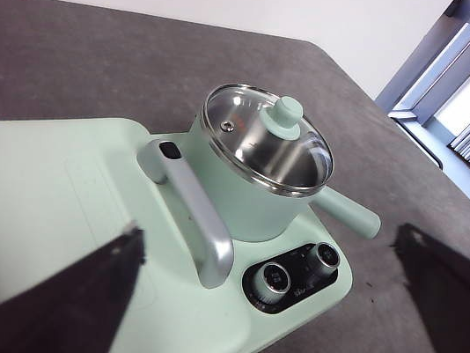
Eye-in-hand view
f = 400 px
Looking at the image, how far left or right of the fingertips is the mint-green knob at (281, 117)? Tell me briefly. 0.9 cm right, roughly.
How far are the tips of the gripper jaws from the lid? Answer in a sentence. That's about 28.0 cm.
How far past the fingertips, in the pointing direction, is the mint-green knob at (281, 117)? Tell me briefly. Looks like 28.1 cm.
